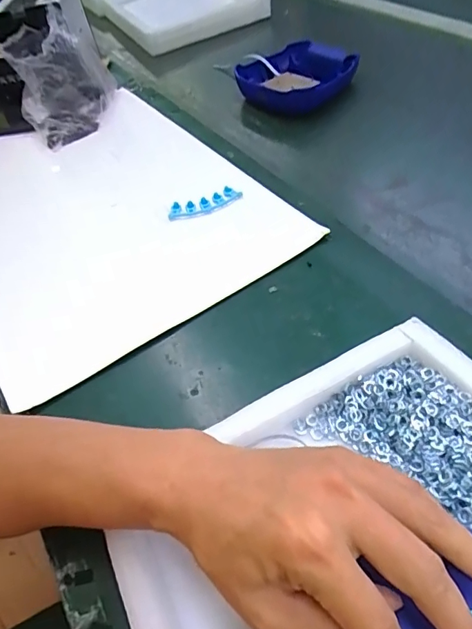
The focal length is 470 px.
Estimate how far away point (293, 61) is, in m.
0.770
